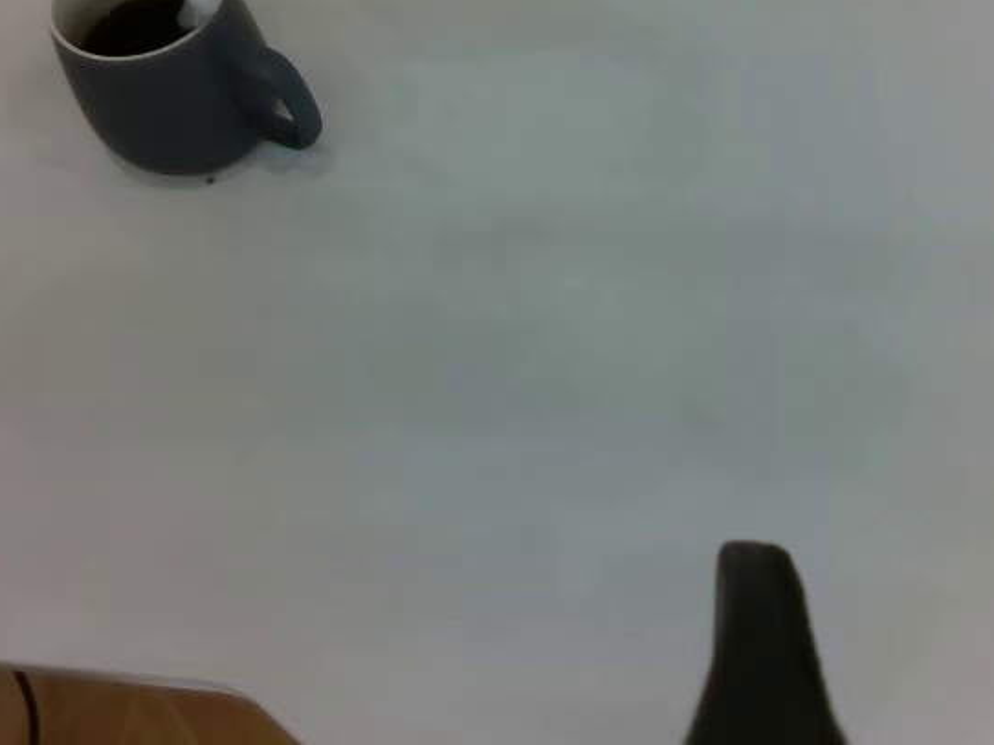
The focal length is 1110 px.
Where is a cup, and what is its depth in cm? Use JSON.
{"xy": [167, 103], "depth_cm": 52.3}
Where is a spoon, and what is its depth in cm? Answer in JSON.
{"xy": [200, 0], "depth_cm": 52.3}
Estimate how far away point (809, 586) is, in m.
0.472
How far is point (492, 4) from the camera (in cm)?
63.6
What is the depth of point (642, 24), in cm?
63.0
